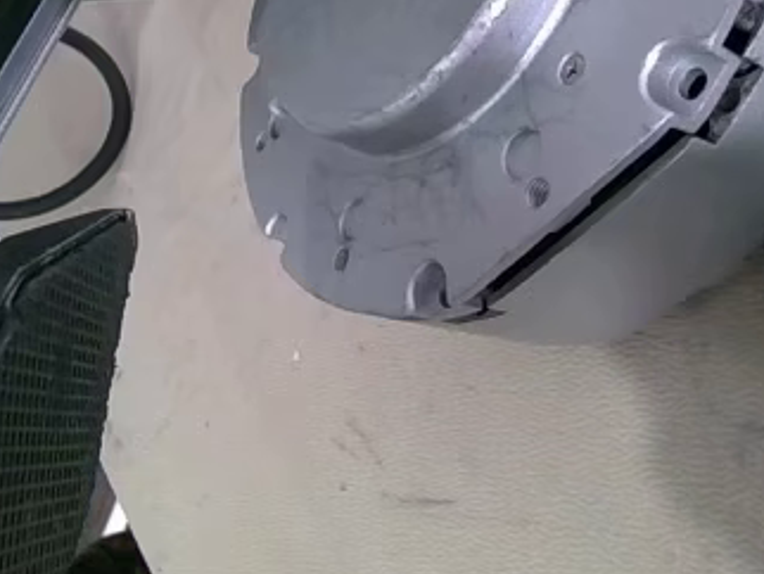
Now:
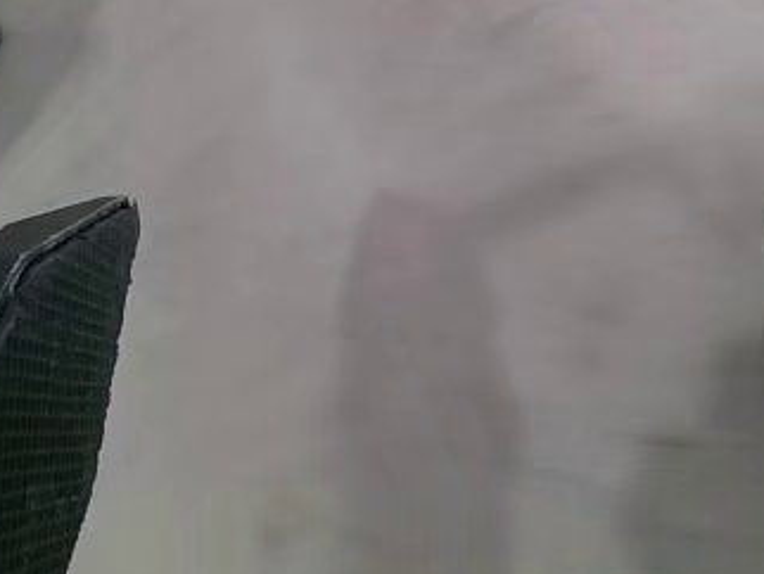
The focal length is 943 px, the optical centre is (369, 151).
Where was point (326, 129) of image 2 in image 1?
out of view
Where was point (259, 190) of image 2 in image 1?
out of view
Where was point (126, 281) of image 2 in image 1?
on the gripper
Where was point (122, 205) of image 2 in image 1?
on the gripper
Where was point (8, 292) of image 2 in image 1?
on the gripper
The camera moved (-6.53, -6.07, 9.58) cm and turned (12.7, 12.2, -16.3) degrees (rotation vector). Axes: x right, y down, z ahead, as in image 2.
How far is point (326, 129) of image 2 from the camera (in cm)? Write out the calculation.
Same point in image 1: out of view, so can't triangulate
Depth ≈ 16.6 cm
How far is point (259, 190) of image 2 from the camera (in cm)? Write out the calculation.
Same point in image 1: out of view, so can't triangulate
Depth ≈ 16.7 cm
